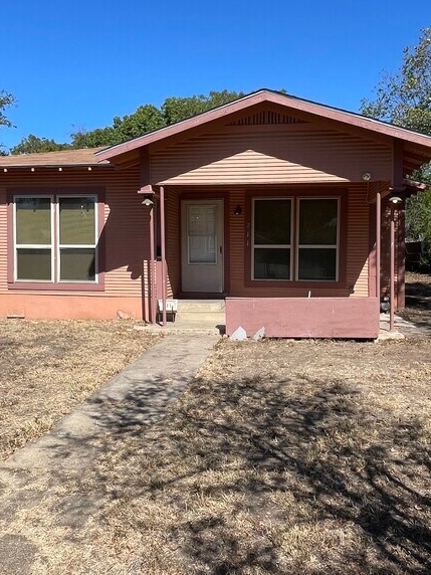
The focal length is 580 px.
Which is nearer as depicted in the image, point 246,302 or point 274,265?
point 246,302

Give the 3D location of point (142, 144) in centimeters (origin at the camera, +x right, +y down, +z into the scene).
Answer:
(-115, -224, 905)

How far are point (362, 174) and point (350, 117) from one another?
35.9 inches

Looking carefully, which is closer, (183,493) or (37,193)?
(183,493)

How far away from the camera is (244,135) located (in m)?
9.19

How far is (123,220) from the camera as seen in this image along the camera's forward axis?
10.6m

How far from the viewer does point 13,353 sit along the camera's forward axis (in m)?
7.98

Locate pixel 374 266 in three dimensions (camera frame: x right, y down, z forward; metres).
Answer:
(2.98, -0.39, 11.04)

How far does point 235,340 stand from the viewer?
891 centimetres

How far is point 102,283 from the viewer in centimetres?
1078

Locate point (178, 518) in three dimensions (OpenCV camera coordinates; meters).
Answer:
(-0.22, 1.33, 3.36)

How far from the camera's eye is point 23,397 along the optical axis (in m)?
5.84

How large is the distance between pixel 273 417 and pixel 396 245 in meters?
7.85

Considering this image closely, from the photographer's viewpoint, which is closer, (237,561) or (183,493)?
(237,561)

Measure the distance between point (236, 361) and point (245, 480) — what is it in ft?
11.8

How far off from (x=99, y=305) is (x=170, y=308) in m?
1.60

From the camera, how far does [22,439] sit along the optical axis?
15.2ft

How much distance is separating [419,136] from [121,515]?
7035 mm

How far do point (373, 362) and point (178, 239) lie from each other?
5.38m

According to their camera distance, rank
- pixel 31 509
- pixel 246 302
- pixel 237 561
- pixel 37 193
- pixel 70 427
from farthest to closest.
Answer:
pixel 37 193 > pixel 246 302 > pixel 70 427 > pixel 31 509 > pixel 237 561

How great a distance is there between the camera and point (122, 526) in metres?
3.26

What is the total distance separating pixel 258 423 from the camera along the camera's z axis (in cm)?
500

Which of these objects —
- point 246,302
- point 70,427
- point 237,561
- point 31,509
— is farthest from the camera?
point 246,302
